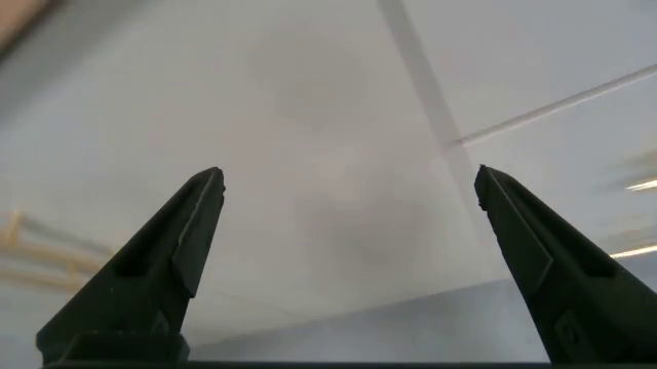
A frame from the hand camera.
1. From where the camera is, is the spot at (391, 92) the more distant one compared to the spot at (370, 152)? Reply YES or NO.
NO.
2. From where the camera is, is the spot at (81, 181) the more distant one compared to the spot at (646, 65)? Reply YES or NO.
YES.
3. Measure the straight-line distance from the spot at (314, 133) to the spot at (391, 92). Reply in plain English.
The spot at (314, 133) and the spot at (391, 92) sit about 2.2 inches from each other.
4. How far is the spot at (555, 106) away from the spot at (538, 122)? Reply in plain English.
Going straight from the spot at (555, 106) to the spot at (538, 122) covers 0.6 inches.
